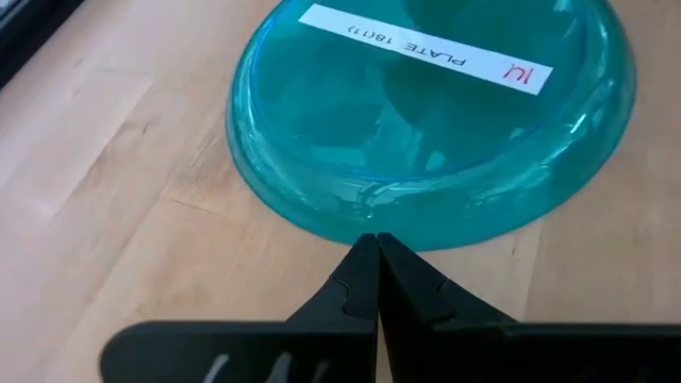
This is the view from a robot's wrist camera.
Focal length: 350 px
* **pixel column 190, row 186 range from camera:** 14 cm
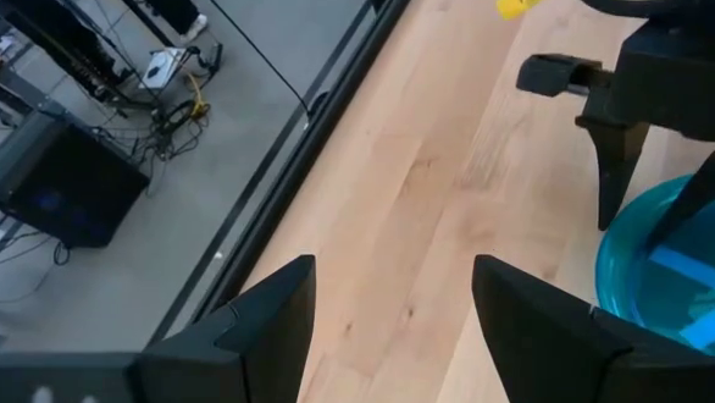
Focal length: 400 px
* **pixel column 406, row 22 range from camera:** 50 cm
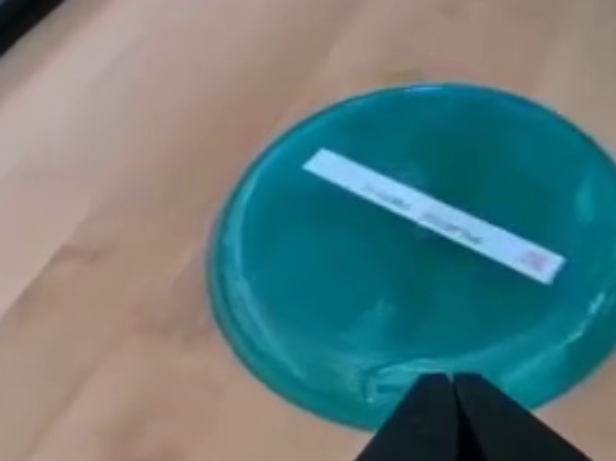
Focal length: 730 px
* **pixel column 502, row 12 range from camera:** 34 cm
